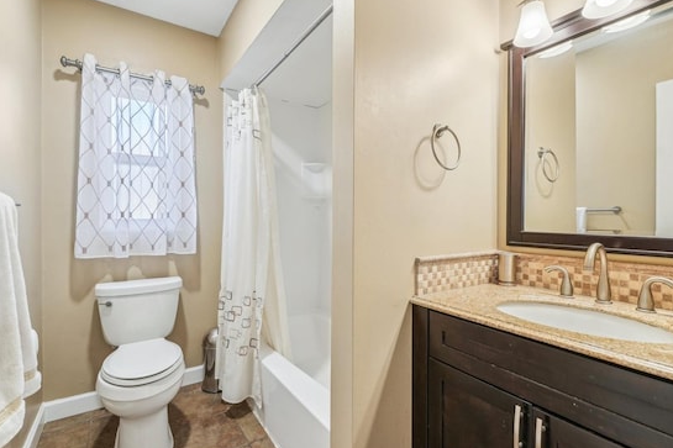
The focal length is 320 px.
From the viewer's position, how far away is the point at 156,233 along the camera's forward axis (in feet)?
6.72

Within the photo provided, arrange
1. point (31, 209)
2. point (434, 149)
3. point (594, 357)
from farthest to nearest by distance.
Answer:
point (31, 209), point (434, 149), point (594, 357)

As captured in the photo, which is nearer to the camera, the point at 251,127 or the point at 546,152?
the point at 546,152

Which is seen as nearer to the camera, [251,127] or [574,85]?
[574,85]

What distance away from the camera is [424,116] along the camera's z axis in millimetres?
1189

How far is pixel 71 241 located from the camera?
1931 millimetres

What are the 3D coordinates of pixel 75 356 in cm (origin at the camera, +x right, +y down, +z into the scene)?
(-161, 81, 198)

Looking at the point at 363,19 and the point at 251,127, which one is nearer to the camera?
the point at 363,19

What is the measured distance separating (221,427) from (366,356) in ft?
4.18

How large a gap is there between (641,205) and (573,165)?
26 cm

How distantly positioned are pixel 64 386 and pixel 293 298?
1.50m

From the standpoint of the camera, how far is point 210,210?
2.36m

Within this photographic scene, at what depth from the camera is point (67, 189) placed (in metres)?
1.91

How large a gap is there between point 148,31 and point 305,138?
1291 millimetres

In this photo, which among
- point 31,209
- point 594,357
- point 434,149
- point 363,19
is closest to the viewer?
point 594,357

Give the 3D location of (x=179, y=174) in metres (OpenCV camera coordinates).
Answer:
(-1.06, -0.34, 2.13)

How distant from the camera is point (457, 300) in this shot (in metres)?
1.12

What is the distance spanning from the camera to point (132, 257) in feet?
6.80

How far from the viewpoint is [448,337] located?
1.04 metres

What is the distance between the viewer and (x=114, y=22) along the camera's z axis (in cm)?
199

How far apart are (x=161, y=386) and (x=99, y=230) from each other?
3.34ft

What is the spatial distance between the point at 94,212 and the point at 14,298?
1.17m

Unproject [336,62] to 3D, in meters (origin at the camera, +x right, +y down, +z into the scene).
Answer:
(0.00, -0.56, 1.09)
